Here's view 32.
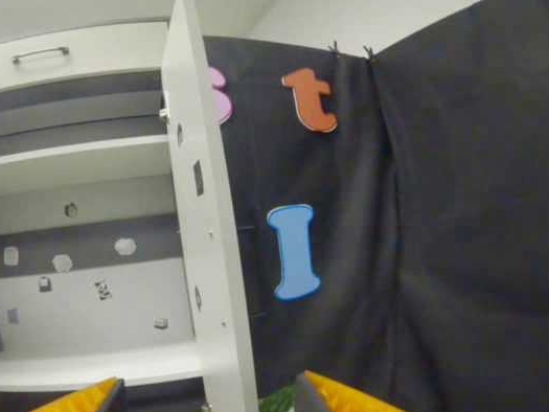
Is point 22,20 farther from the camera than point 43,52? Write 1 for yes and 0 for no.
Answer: 1
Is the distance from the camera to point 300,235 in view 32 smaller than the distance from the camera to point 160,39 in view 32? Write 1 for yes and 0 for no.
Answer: 0
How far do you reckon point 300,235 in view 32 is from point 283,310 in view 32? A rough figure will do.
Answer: about 258 millimetres
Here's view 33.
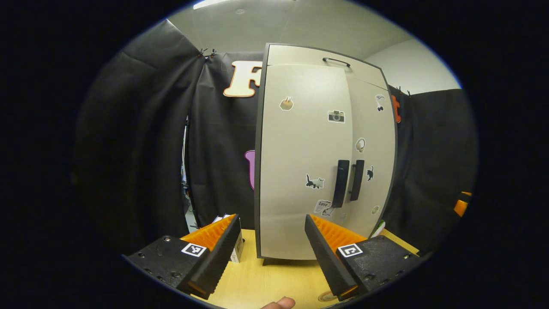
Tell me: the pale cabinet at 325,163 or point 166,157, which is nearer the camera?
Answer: the pale cabinet at 325,163
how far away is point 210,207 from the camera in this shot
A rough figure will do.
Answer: about 688 millimetres
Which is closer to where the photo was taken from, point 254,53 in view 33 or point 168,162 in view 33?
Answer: point 168,162 in view 33
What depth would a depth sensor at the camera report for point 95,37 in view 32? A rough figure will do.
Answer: about 525 millimetres
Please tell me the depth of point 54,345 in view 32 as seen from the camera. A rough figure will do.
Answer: about 628 millimetres
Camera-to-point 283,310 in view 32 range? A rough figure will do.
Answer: about 961 millimetres
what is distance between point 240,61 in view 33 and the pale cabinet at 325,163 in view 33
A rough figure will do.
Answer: about 798 millimetres
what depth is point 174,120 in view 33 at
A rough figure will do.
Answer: about 515 millimetres
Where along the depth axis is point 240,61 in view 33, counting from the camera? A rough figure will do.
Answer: about 615 millimetres
